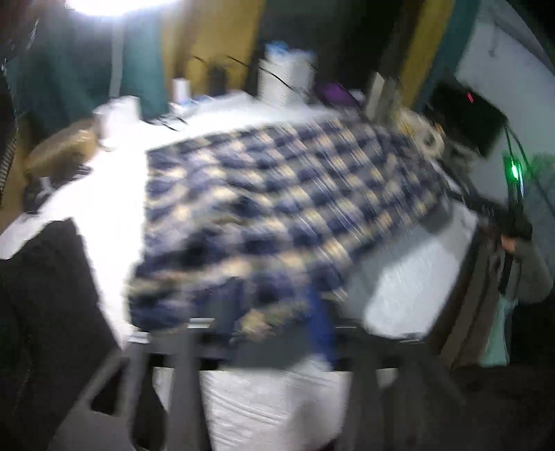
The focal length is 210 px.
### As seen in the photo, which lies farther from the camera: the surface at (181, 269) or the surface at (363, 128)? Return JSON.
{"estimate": "surface at (363, 128)"}

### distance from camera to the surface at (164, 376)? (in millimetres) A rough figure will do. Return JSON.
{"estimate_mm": 112}

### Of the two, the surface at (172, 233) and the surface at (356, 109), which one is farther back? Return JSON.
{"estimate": "surface at (356, 109)"}

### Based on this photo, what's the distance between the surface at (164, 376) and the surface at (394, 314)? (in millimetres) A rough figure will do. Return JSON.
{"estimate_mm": 209}

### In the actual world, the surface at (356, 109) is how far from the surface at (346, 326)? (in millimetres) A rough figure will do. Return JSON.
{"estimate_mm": 620}

